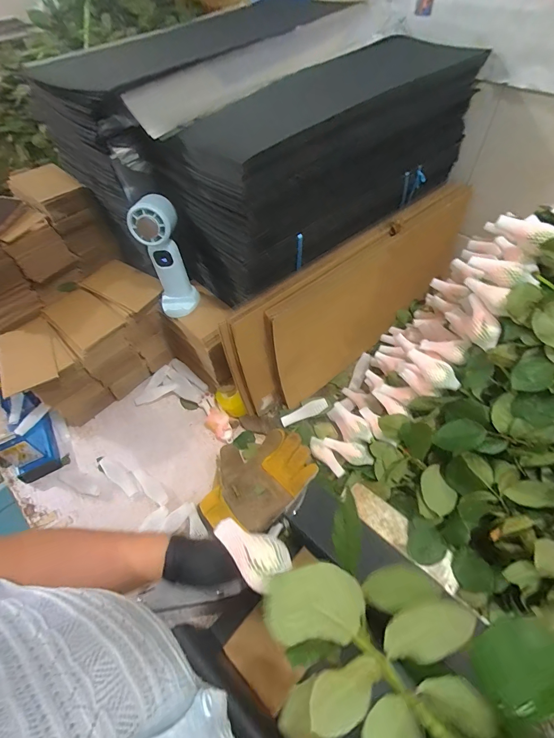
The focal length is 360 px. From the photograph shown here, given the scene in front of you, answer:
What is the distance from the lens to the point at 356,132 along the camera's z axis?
0.493 metres

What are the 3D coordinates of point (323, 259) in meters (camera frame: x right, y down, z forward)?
(0.078, -0.184, 0.605)

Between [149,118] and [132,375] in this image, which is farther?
[132,375]

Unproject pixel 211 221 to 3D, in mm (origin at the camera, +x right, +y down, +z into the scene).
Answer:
(-89, -203, 496)

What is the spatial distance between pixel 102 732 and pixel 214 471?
1.412 ft

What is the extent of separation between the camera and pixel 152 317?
66.3 cm

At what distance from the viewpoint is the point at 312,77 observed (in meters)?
0.617

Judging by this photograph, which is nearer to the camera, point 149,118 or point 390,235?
point 149,118

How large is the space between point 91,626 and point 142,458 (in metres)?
0.420

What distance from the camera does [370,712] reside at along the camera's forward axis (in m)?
0.211

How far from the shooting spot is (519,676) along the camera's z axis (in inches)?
7.63

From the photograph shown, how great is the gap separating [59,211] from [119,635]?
0.641 metres

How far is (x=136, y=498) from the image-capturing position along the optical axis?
0.591 meters

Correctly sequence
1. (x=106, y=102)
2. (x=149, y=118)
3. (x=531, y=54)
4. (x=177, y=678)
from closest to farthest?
(x=177, y=678) → (x=106, y=102) → (x=149, y=118) → (x=531, y=54)

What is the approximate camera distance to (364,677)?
0.691 ft

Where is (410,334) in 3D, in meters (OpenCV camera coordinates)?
(0.240, -0.062, 0.648)

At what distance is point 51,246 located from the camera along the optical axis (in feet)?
2.009

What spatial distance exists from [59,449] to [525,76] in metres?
1.027

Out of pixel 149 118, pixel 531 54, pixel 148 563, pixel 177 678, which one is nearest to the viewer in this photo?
pixel 177 678

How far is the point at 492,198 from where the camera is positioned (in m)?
0.753

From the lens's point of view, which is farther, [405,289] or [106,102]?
[405,289]

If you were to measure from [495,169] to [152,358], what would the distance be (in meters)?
0.781

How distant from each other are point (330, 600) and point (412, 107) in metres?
0.650
